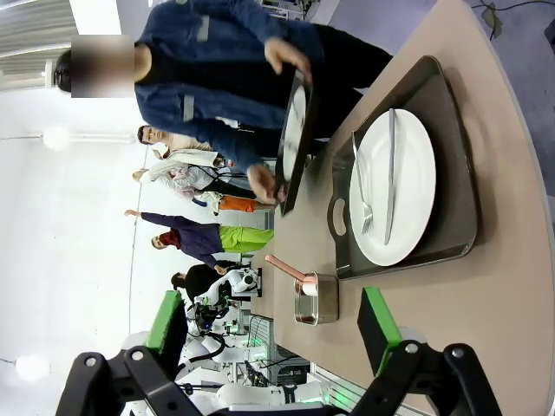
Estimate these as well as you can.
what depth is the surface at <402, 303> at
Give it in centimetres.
Judging by eye, the surface at <402, 303> is 46.0 cm from the camera.
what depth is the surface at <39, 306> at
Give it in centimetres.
Judging by eye, the surface at <39, 306> is 433.0 cm from the camera.
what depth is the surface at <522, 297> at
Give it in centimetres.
Judging by eye, the surface at <522, 297> is 24.5 cm from the camera.
